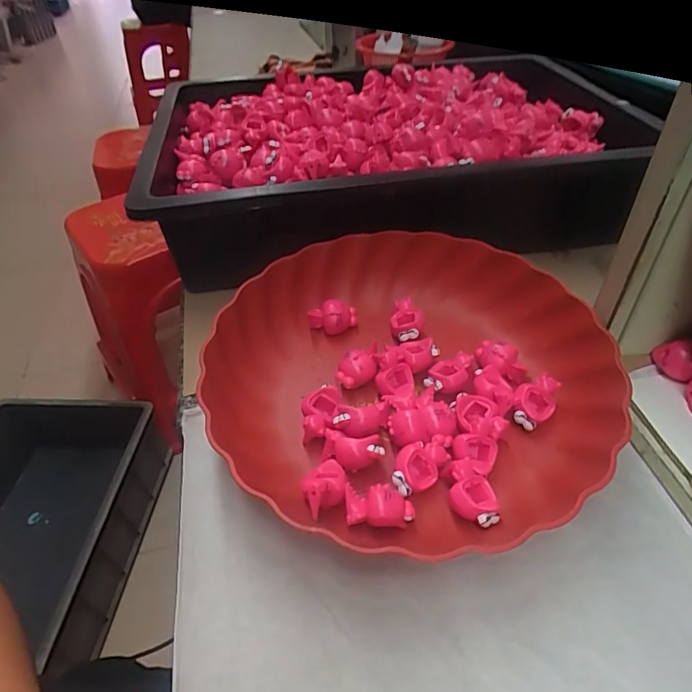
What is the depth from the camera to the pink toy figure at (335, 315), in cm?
37.1
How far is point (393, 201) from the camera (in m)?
0.453
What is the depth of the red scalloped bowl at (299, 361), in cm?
31.9
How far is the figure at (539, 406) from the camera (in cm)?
30.8
